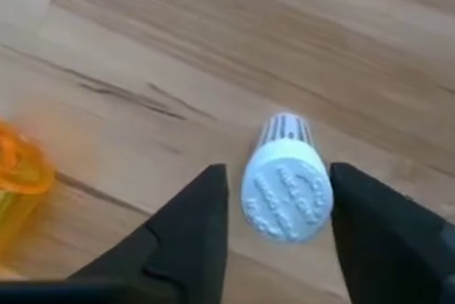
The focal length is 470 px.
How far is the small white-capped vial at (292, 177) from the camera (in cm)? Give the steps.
Physical size ≈ 1.8 cm
Opposite edges: (241, 177), (328, 177)
Apparent size = 328 - 241 = 87 px
Depth = focal length × physical size / apparent size = 470 × 1.8 / 87 = 9.7 cm
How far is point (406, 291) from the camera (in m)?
0.068
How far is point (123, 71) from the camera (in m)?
0.168
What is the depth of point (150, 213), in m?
0.172
